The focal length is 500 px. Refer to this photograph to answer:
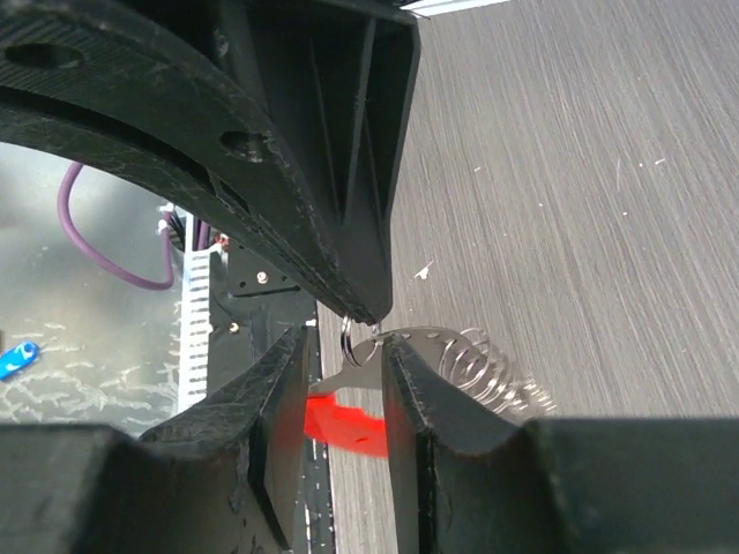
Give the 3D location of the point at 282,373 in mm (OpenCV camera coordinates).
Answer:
(-19, 21, 107)

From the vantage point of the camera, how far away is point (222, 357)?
17.32 inches

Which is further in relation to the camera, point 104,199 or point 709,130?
point 104,199

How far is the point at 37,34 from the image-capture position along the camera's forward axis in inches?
2.02

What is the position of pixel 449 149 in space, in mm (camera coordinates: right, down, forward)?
(80, -128, 505)

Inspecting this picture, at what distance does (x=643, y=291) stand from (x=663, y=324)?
0.103 feet

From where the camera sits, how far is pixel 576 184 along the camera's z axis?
1.553 ft

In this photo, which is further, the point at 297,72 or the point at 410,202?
the point at 410,202

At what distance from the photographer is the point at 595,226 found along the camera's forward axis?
17.88 inches

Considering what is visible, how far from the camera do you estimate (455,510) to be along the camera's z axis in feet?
0.19

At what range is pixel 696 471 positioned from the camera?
0.110 feet

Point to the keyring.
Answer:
(476, 368)

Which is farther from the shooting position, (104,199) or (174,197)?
(104,199)

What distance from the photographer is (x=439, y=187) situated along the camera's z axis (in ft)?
1.60

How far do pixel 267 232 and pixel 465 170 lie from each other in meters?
0.41

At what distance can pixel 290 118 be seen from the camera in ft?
0.33

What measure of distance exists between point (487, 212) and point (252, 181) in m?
0.40

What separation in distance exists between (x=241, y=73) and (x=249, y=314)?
393mm
